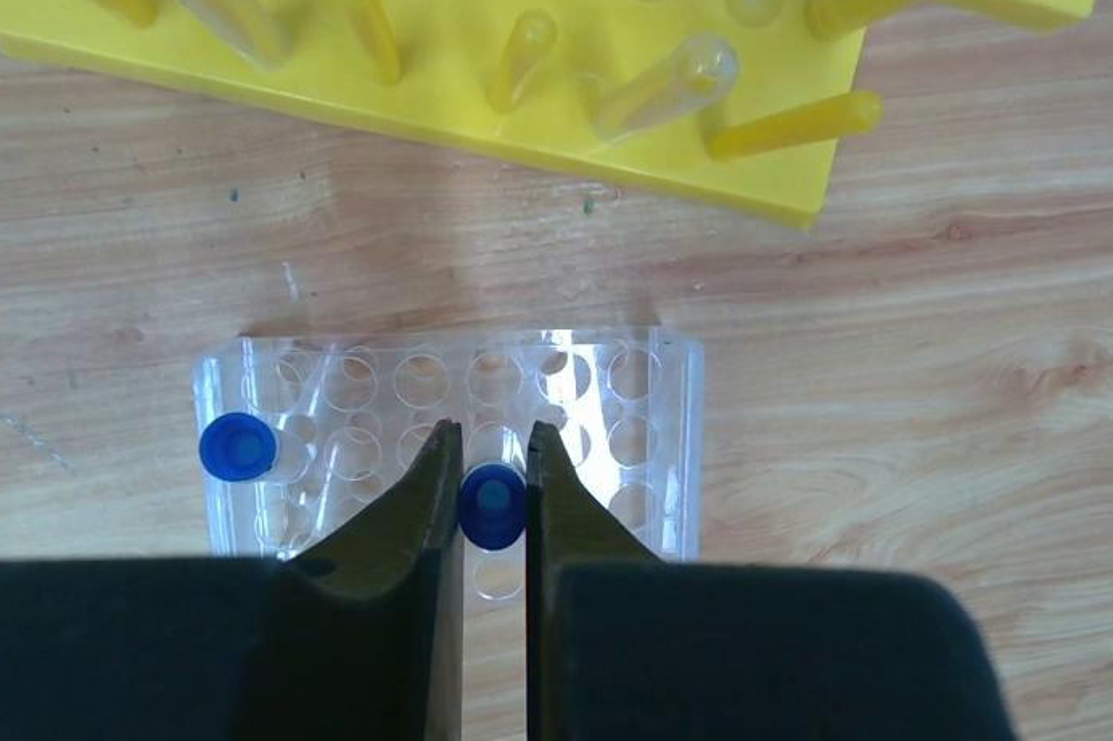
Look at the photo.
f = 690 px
Along the camera's viewing axis, the blue cap at x=237, y=436 is 13.2 cm out.
The breadth of the blue cap at x=237, y=436 is about 1.4 cm.
